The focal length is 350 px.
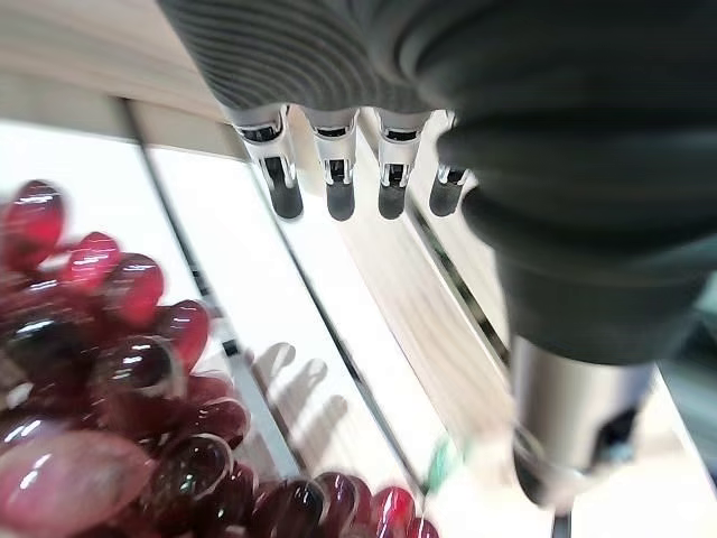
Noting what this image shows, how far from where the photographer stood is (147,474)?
2.68 inches

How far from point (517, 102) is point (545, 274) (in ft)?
0.083

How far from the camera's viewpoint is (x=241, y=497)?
8.3cm

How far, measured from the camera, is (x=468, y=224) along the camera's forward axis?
0.210 ft

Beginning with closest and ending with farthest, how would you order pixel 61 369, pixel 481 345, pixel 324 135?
1. pixel 61 369
2. pixel 324 135
3. pixel 481 345

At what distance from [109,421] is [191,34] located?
7.8 centimetres

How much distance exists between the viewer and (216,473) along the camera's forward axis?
8.2 cm

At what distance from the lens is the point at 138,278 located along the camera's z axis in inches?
4.23

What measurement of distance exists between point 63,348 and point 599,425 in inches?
4.67

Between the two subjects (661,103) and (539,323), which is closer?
(661,103)

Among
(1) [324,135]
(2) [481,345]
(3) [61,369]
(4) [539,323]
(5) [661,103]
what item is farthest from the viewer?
(2) [481,345]

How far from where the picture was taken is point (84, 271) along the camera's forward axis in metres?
0.102

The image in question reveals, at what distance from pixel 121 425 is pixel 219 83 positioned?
75mm

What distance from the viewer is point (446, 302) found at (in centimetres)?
27.7

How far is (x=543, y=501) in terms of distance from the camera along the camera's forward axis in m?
0.082

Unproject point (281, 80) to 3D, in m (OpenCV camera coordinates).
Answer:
(-0.017, -0.041, 0.070)

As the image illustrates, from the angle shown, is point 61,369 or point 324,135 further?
point 324,135

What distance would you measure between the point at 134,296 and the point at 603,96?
0.117 m

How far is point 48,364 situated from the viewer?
3.20 inches

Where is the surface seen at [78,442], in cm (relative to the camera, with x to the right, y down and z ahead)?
(-5.3, 2.8, 6.5)

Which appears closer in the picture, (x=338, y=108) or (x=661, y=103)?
(x=661, y=103)

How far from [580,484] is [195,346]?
106 millimetres

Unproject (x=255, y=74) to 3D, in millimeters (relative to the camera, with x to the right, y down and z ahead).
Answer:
(-21, -42, 68)
